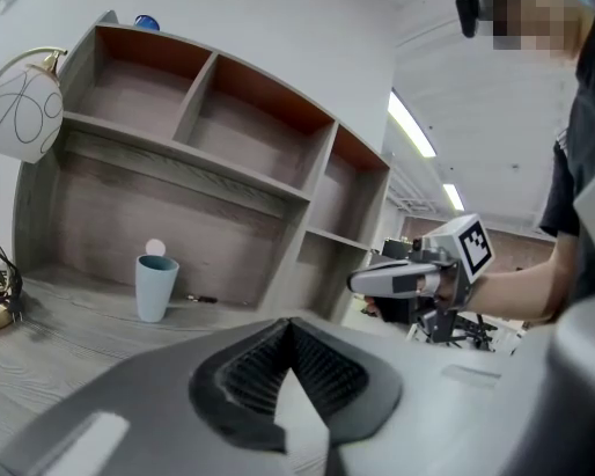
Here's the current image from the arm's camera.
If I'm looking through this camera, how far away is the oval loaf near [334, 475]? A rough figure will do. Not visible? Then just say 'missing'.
missing
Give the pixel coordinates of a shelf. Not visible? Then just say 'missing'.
[310, 173]
